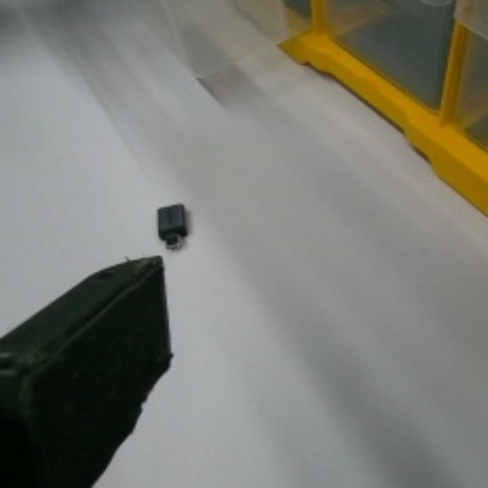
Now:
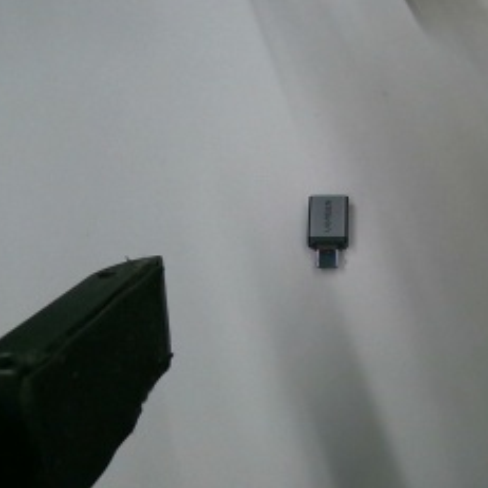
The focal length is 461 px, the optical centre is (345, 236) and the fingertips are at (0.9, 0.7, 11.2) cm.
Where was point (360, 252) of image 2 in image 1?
[196, 237]
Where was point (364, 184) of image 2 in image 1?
[195, 199]
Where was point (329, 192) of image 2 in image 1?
[170, 204]
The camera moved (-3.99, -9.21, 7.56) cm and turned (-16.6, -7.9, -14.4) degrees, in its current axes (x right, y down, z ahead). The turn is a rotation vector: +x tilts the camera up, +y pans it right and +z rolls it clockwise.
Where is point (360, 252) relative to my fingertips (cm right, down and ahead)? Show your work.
In image 1: (196, 237)
Lens distortion: small
Corrected for the turn = (196, 237) rotated by (16.6, 7.9, 14.4) degrees = (279, 73)
Parallax in y = 73 - 252 = -179 px
Pixels from centre = 73 - 236 = -163 px
Depth = (focal length * move down - pixels from centre * move ahead) / parallax = (461 * (-9.21) - (-163) * 7.56) / (-179) = (-4245.81 - (-1232.28)) / (-179) = -3013.53 / (-179) = 16.8 cm
Right of the camera = (x - centre x) * depth / focal length = (360 - 345) * 16.8 / 461 = 0.5 cm
Down from the camera = (y - centre y) * depth / focal length = (252 - 236) * 16.8 / 461 = 0.6 cm
Offset = (right, down, depth) - fingertips = (0.5, 0.6, 16.8) - (0.9, 0.7, 11.2) = (-0.4, -0.1, 5.6) cm
Would closing now pinch that exact spot? no
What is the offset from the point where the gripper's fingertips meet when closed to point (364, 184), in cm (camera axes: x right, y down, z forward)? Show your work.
In image 1: (195, 199)
Lens distortion: small
Corrected for the turn = (195, 199) rotated by (16.6, 7.9, 14.4) degrees = (285, 31)
Parallax in y = 31 - 184 = -153 px
Pixels from centre = 31 - 236 = -205 px
Depth = (focal length * move down - pixels from centre * move ahead) / parallax = (461 * (-9.21) - (-205) * 7.56) / (-153) = (-4245.81 - (-1549.8)) / (-153) = -2696.01 / (-153) = 17.6 cm
Right of the camera = (x - centre x) * depth / focal length = (364 - 345) * 17.6 / 461 = 0.7 cm
Down from the camera = (y - centre y) * depth / focal length = (184 - 236) * 17.6 / 461 = -2.0 cm
Offset = (right, down, depth) - fingertips = (0.7, -2.0, 17.6) - (0.9, 0.7, 11.2) = (-0.2, -2.7, 6.4) cm
Would closing now pinch that exact spot? no
